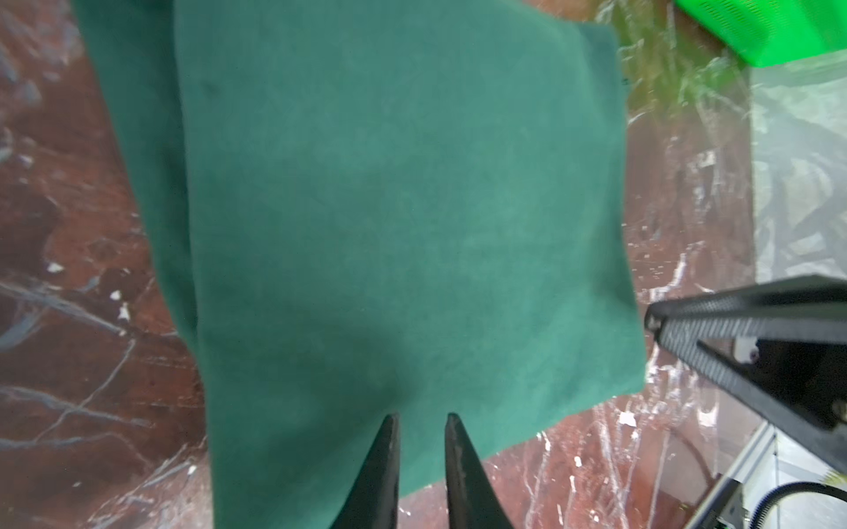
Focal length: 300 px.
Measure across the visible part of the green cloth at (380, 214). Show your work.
Physical size: about 23.6 cm
Endpoints: (157, 275), (624, 149)
Size in pixels = sqrt((624 - 157)^2 + (275 - 149)^2) = 484 px
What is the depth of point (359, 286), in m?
0.109
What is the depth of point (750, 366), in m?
0.145
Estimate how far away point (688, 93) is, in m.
0.327
